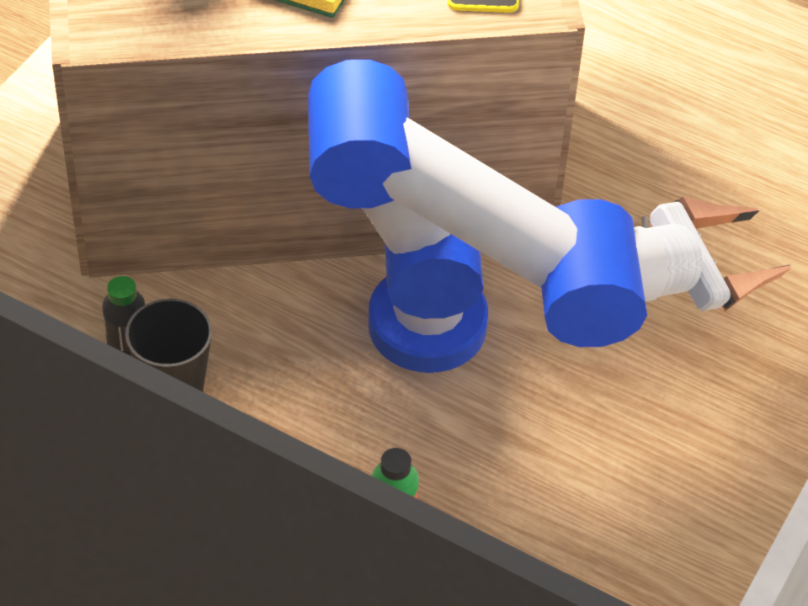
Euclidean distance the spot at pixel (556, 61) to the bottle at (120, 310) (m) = 0.52
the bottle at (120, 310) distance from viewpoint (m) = 2.15
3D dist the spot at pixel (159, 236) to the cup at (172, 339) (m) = 0.13
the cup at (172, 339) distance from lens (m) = 2.17
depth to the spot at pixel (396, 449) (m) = 2.02
